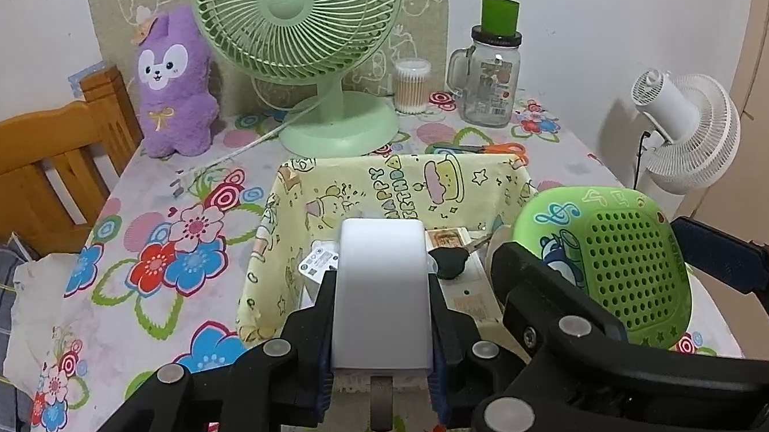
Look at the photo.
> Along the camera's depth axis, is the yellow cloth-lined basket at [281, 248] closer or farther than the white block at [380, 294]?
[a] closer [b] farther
b
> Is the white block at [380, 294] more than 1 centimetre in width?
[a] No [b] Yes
b
